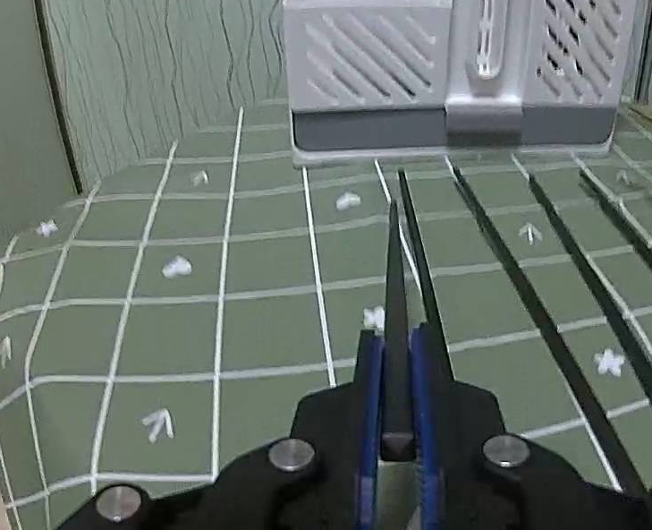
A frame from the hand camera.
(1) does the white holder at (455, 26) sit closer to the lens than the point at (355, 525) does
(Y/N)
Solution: N.
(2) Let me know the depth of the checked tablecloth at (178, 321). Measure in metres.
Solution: 0.257 m.
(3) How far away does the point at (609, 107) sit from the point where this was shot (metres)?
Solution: 0.348 m.
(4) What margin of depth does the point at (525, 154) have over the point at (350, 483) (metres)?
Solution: 0.294 m.
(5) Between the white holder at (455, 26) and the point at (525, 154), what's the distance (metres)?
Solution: 0.108 m.
